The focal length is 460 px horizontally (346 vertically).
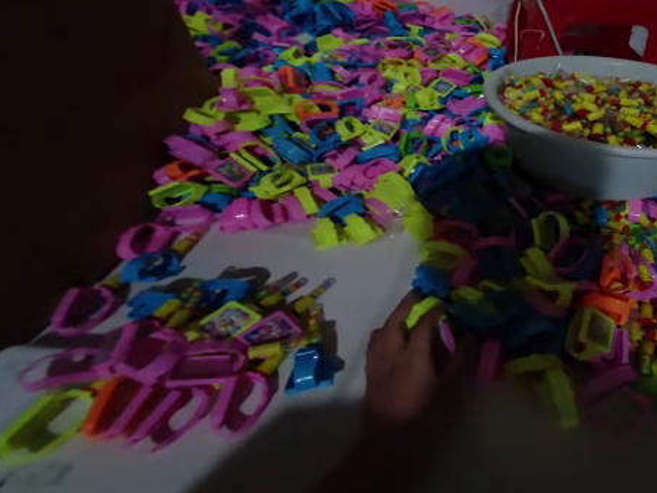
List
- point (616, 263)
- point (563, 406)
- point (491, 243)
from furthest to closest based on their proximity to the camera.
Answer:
point (491, 243) > point (616, 263) > point (563, 406)

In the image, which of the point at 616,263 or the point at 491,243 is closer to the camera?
the point at 616,263

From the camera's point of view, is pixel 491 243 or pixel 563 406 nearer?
pixel 563 406

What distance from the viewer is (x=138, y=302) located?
23.34 inches

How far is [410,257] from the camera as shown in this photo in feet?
1.928

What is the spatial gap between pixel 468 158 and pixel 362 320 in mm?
300

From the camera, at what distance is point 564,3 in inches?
24.51

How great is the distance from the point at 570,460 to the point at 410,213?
1.230ft

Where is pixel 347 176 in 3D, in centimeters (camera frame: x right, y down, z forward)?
(1.8, -11.6, 63.5)

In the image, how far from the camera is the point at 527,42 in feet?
2.301

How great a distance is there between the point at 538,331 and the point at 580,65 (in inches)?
20.22

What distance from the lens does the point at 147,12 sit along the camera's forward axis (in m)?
0.695

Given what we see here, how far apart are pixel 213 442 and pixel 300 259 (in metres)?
0.237

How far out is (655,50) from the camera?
633 mm

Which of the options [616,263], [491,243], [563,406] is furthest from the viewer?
[491,243]

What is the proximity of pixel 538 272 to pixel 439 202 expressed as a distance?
7.41 inches

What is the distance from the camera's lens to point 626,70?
53.8 cm

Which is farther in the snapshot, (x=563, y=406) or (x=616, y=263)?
(x=616, y=263)

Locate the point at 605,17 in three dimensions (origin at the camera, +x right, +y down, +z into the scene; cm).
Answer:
(42.8, -51.1, 61.7)

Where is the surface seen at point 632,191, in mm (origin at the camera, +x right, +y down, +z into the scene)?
(363, -78, 499)

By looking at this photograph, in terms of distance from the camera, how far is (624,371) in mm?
390

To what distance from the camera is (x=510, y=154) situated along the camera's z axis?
58.5 cm

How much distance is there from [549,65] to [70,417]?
71.4 centimetres
